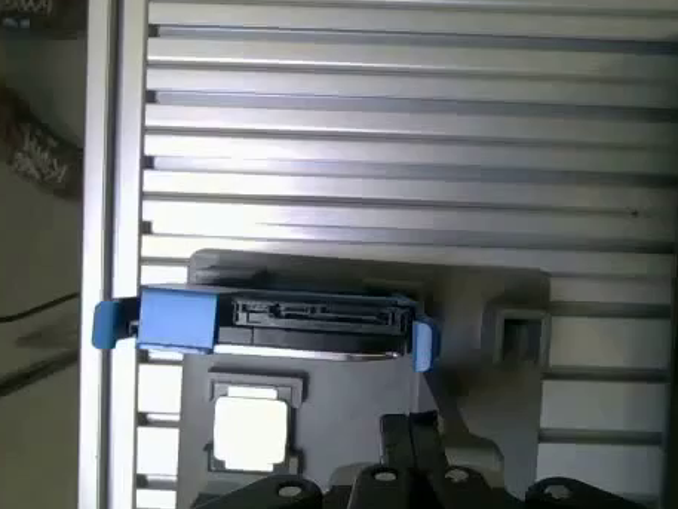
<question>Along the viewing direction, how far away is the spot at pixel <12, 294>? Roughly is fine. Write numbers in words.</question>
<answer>One hundred twenty-one centimetres</answer>
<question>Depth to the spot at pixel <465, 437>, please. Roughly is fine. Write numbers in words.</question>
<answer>Twenty-one centimetres</answer>
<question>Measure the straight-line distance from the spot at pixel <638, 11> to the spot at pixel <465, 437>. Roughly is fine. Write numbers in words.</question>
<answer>Twenty-eight centimetres</answer>
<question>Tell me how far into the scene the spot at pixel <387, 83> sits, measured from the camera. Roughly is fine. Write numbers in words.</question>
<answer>Thirty-five centimetres</answer>
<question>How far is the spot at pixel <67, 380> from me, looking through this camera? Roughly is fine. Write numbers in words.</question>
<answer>One hundred twenty-two centimetres</answer>
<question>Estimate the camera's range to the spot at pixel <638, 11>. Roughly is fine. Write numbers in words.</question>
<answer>Thirty-four centimetres</answer>
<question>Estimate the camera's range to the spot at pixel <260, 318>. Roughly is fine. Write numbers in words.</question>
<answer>Twenty centimetres</answer>
